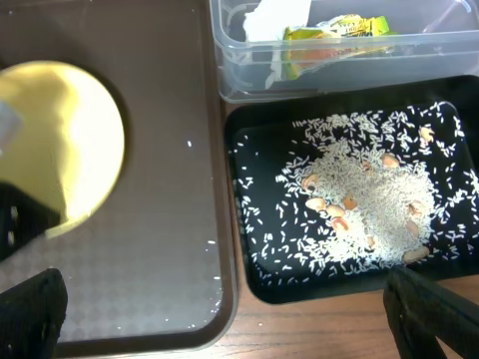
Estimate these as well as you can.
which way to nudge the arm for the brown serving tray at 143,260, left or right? Left
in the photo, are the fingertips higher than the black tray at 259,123 No
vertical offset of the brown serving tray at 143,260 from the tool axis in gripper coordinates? Down 14.0 centimeters
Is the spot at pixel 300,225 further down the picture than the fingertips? No
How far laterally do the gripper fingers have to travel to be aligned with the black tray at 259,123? Right 4.2 centimeters
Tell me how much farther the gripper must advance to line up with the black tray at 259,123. ~26.8 centimeters
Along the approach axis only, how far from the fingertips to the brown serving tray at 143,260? ~18.9 centimeters
